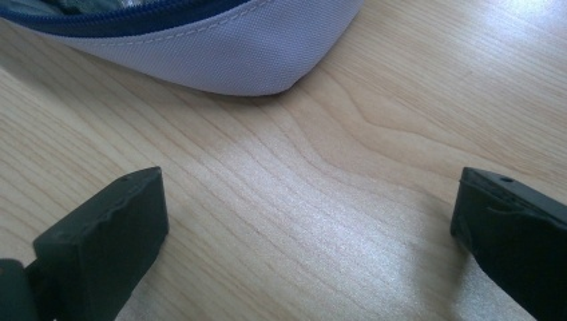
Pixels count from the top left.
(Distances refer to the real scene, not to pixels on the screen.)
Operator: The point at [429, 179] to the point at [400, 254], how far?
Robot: 3.0cm.
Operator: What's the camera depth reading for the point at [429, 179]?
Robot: 10.4cm.
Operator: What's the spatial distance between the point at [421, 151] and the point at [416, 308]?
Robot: 5.4cm.
